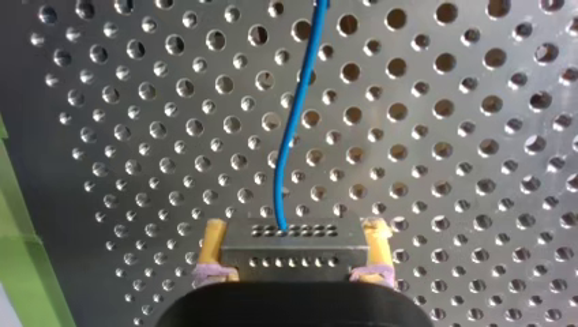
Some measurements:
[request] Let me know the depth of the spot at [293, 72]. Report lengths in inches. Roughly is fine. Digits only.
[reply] 7
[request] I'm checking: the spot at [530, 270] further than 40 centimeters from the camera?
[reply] no
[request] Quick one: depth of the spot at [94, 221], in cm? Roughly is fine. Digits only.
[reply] 24
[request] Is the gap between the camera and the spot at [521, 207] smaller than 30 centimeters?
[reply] yes
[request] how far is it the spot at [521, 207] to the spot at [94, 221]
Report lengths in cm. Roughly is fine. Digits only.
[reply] 23
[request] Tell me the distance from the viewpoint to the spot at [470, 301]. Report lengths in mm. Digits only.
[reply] 229
